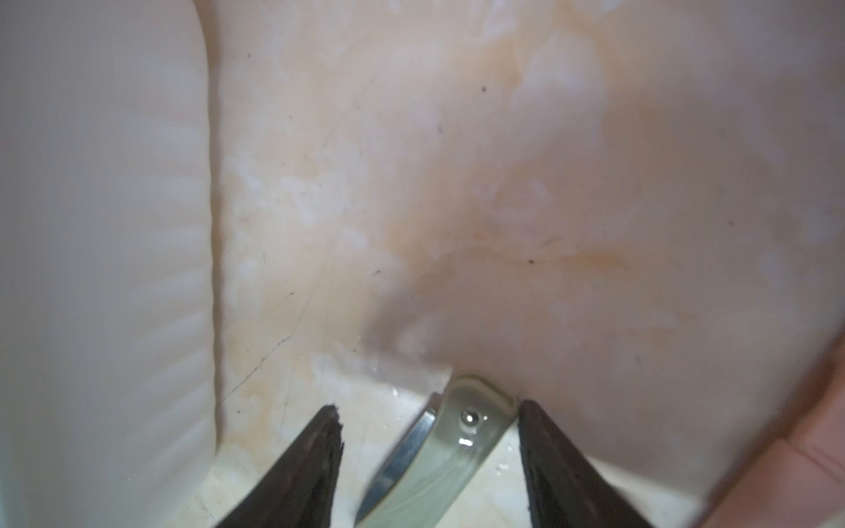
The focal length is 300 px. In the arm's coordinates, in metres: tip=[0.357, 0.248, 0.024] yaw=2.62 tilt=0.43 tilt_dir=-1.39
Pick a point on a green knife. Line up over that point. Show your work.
Green knife: at (475, 425)
Where the gripper would land: (430, 416)
Error right in the picture ≈ 0.016 m
Error up in the picture ≈ 0.001 m
Picture right, in the arm's axes = (cos(yaw), sin(yaw)) = (cos(2.62), sin(2.62)) = (-0.867, 0.498)
Picture up, in the arm's axes = (-sin(yaw), cos(yaw)) = (-0.498, -0.867)
Move = error right × picture right + error up × picture up = 0.016 × (-0.867, 0.498) + 0.001 × (-0.498, -0.867) = (-0.014, 0.007) m
New position = tip + move = (0.357, 0.248) + (-0.014, 0.007) = (0.343, 0.255) m
Distance to move = √((-0.014)² + 0.007²) = 0.016 m
Lined up before moving (within 0.02 m)? 0.016 < 0.02, so yes
